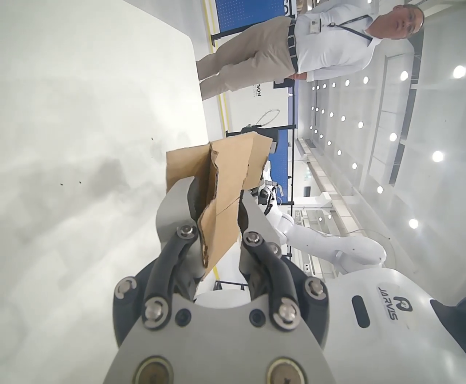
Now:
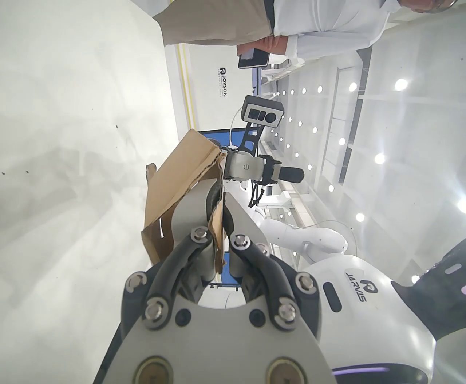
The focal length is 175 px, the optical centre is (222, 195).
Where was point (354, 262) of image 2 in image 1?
[391, 275]
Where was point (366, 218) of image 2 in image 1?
[421, 224]
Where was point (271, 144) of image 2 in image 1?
[309, 142]
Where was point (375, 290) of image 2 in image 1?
[409, 308]
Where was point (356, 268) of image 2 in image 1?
[391, 283]
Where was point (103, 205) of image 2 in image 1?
[140, 208]
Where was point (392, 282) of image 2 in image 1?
[432, 301]
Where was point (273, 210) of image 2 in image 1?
[311, 213]
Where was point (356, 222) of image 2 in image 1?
[409, 229]
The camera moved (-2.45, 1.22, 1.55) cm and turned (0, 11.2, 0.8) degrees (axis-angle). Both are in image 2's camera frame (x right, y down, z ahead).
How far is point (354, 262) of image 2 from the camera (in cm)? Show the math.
Match in image 1: (391, 275)
Lens distortion: too large to triangulate
Estimated depth ~ 43.1 cm
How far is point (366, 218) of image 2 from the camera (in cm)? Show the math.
Match in image 1: (421, 224)
Lens distortion: too large to triangulate
Estimated depth ~ 436.0 cm
